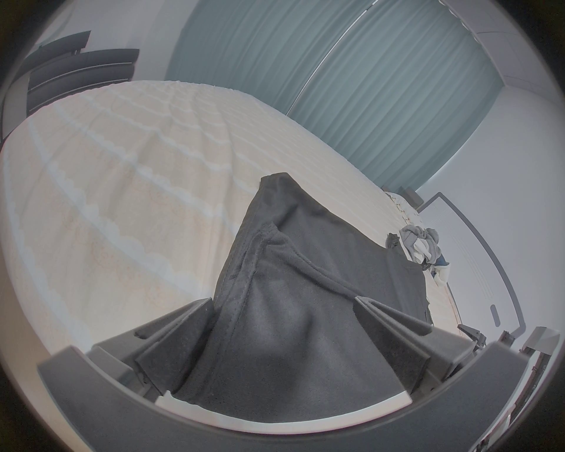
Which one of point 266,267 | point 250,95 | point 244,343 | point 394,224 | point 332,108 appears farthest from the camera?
point 332,108

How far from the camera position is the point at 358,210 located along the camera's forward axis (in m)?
0.424

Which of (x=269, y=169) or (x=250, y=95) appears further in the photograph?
(x=250, y=95)

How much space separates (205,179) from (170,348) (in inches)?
7.01

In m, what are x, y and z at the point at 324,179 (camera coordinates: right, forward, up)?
(0.120, 0.417, 0.132)

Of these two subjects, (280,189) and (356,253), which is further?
(356,253)

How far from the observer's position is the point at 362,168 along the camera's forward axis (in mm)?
1501

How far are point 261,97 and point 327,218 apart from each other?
157.7 cm

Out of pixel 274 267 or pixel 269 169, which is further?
pixel 269 169

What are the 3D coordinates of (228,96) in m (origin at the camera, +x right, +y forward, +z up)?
(-0.249, 0.560, 0.604)

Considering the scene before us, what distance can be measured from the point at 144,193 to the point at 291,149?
16.57 inches

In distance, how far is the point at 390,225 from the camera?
58.8 cm

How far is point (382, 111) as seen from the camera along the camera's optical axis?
1.064 metres

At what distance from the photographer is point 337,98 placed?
1097 millimetres

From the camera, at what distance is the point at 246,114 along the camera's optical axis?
469mm

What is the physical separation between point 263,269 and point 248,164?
0.194 metres

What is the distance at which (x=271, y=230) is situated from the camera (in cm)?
16.2

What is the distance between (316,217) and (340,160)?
0.790 meters

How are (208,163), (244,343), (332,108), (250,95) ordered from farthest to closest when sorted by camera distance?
(332,108) → (250,95) → (208,163) → (244,343)

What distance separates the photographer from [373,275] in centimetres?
24.8

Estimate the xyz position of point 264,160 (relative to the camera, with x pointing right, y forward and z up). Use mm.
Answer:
(-35, 293, 132)

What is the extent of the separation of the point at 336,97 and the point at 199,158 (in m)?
1.533

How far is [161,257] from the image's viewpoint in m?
0.101
